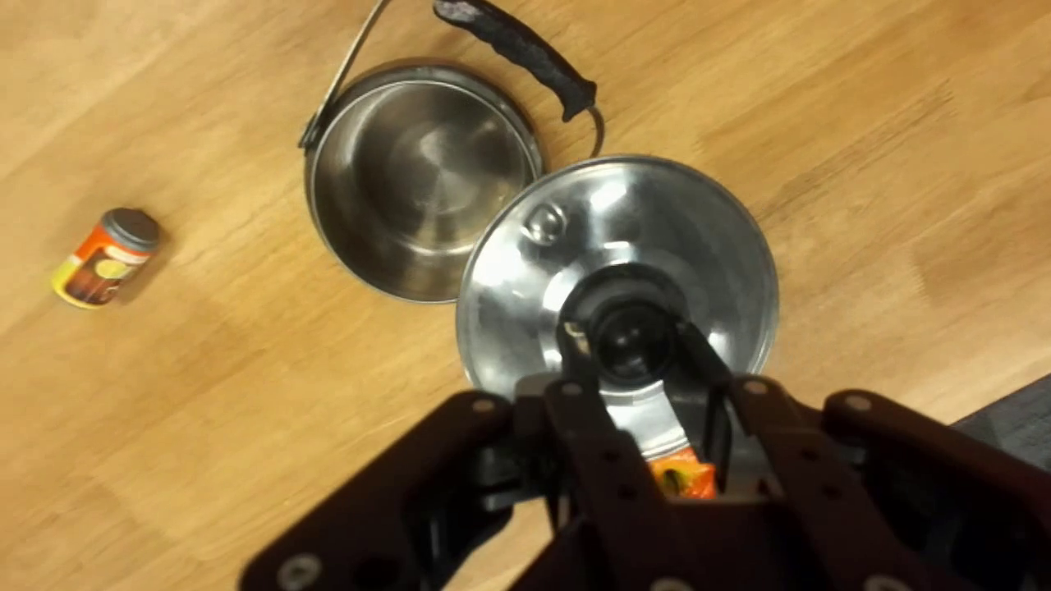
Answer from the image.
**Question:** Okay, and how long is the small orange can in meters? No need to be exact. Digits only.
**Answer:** 0.06

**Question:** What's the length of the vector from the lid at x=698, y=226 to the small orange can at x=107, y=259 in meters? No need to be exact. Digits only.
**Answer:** 0.30

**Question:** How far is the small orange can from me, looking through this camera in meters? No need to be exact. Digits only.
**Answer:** 0.31

